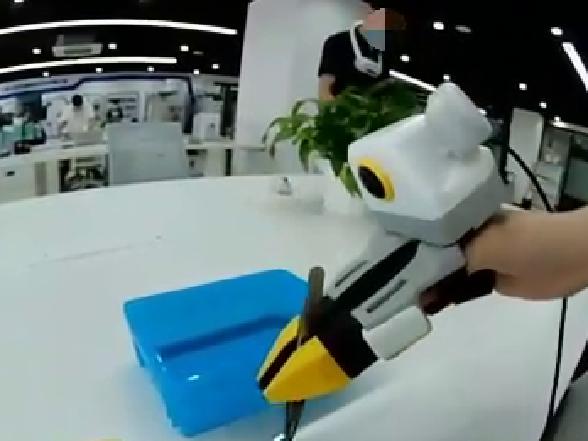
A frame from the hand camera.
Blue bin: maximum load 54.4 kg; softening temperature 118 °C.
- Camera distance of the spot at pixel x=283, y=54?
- That's 290.7 centimeters.
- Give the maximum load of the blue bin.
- 54.4 kg
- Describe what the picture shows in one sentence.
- A hand holds a white, black and yellow gripper device beside a blue plastic bin on a white table, with a potted plant, a person and an office-like room behind.
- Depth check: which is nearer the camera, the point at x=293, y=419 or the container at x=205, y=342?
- The point at x=293, y=419 sits closer.
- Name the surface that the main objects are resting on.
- A white table
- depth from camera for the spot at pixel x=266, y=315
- Its depth is about 34.7 centimeters.
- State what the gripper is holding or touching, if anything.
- A thin, dark, stick-like object
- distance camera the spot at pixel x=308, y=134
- Around 79.8 centimeters.
